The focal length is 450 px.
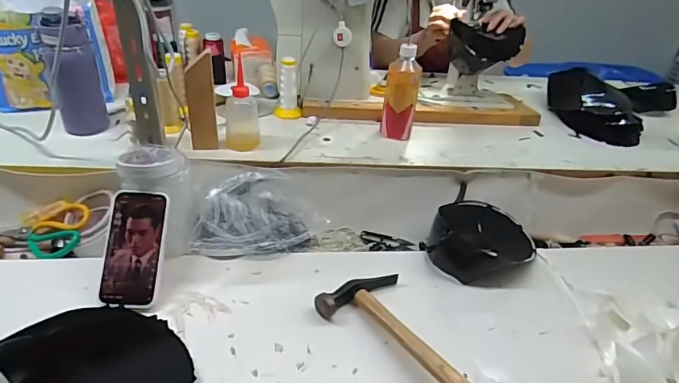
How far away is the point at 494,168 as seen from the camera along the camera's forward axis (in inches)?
34.15

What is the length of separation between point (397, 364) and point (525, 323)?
0.739ft

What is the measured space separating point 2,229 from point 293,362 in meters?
0.580

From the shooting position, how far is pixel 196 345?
0.600 meters

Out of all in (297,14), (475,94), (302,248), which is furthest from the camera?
(475,94)

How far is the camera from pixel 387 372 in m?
0.584

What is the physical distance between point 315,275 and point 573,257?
444 millimetres

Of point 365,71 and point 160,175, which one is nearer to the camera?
point 160,175

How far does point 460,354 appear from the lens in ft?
2.072

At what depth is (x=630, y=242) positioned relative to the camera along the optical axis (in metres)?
0.911

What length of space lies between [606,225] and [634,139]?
233 mm

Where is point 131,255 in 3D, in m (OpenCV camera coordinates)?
(-0.299, 0.092, 0.651)

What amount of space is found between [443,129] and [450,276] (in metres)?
0.358

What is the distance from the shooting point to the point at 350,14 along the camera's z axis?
36.93 inches

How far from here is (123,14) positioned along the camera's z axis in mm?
618

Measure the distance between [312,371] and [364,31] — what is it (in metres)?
0.694

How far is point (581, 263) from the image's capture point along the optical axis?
770 millimetres

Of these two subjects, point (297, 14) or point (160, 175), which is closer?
point (160, 175)

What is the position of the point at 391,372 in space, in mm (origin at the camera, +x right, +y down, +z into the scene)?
(67, 233, 583)

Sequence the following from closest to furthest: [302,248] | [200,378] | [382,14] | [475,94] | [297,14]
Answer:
[200,378] < [302,248] < [297,14] < [475,94] < [382,14]

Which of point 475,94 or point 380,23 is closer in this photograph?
point 475,94

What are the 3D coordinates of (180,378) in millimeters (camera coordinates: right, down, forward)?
(-193, 226, 546)

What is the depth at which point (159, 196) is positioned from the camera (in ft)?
2.210
